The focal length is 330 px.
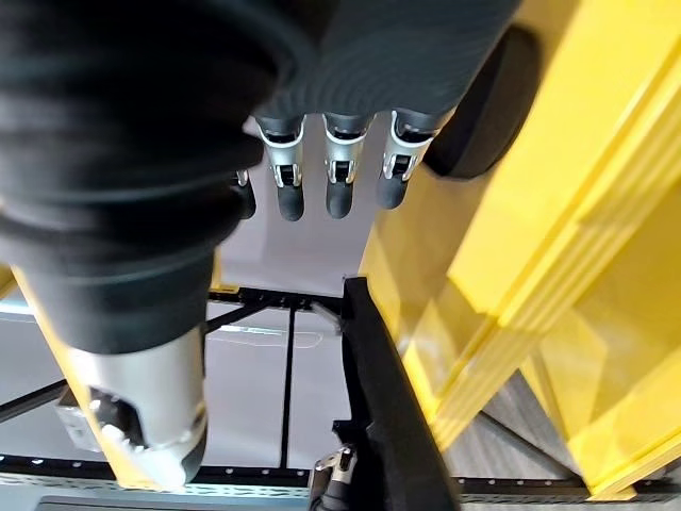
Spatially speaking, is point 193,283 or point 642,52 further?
point 642,52

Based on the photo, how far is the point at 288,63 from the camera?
0.202 feet

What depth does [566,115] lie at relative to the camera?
0.191 metres

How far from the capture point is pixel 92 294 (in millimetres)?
60

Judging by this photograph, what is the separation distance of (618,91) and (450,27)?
157 millimetres

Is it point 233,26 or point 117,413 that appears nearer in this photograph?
point 233,26

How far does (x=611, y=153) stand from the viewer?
0.165 meters

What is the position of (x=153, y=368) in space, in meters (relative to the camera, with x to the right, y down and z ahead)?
(-0.038, 0.022, 0.076)

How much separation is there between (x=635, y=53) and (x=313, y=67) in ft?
0.583

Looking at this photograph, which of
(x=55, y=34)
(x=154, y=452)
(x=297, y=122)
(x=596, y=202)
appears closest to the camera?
(x=55, y=34)

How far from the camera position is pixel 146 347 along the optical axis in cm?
7.2

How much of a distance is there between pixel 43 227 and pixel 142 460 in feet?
0.222

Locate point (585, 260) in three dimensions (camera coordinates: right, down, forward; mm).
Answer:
(151, -7, 195)

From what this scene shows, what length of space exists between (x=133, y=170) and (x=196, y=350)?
0.156 ft

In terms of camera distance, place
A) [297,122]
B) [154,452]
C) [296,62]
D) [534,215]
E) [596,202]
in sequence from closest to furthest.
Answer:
[296,62]
[154,452]
[297,122]
[596,202]
[534,215]

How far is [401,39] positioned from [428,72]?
14 millimetres

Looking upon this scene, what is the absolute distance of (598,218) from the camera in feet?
0.590

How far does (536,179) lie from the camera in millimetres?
215

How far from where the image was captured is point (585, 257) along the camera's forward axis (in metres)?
0.194

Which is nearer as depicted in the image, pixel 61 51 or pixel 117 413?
pixel 61 51

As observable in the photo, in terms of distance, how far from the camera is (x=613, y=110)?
0.163 m

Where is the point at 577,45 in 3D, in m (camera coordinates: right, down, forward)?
(0.138, -0.123, 0.181)

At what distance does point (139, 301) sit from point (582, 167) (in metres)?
0.217
